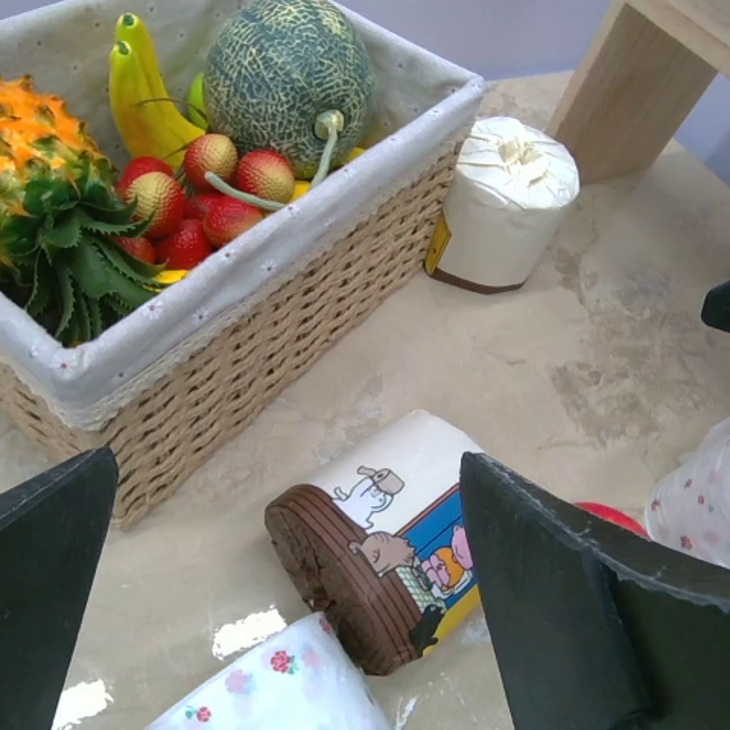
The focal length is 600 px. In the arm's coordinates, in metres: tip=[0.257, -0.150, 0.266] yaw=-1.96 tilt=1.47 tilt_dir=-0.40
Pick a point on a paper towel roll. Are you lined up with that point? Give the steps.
Paper towel roll: at (297, 683)
Spot straight below the gripper: (255, 659)
Gap right in the picture ≈ 0.016 m
Gap up in the picture ≈ -0.027 m
Picture right, in the arm's axes = (cos(yaw), sin(yaw)) = (cos(-1.96), sin(-1.96)) = (-0.379, -0.925)
Picture up, in the arm's axes = (-sin(yaw), cos(yaw)) = (0.925, -0.379)
Move = gap right * picture right + gap up * picture up = 0.016 * (-0.379, -0.925) + (-0.027) * (0.925, -0.379) = (-0.031, -0.005) m
Goal = tip + move = (0.257, -0.150) + (-0.031, -0.005) = (0.226, -0.155) m
Length of the move = sqrt((-0.031)^2 + (-0.005)^2) = 0.031 m
Lined up (within 0.02 m)? 0.031 >= 0.02, so no
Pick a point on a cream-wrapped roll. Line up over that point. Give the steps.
Cream-wrapped roll: at (513, 193)
Spot straight below the gripper: (255, 659)
Gap right in the picture ≈ 0.174 m
Gap up in the picture ≈ 0.307 m
Picture right, in the arm's axes = (cos(yaw), sin(yaw)) = (cos(-1.96), sin(-1.96)) = (-0.379, -0.925)
Picture up, in the arm's axes = (-sin(yaw), cos(yaw)) = (0.925, -0.379)
Move = gap right * picture right + gap up * picture up = 0.174 * (-0.379, -0.925) + 0.307 * (0.925, -0.379) = (0.218, -0.277) m
Goal = tip + move = (0.257, -0.150) + (0.218, -0.277) = (0.475, -0.427) m
Length of the move = sqrt(0.218^2 + (-0.277)^2) = 0.352 m
Lined up already (within 0.02 m)? 0.352 >= 0.02, so no
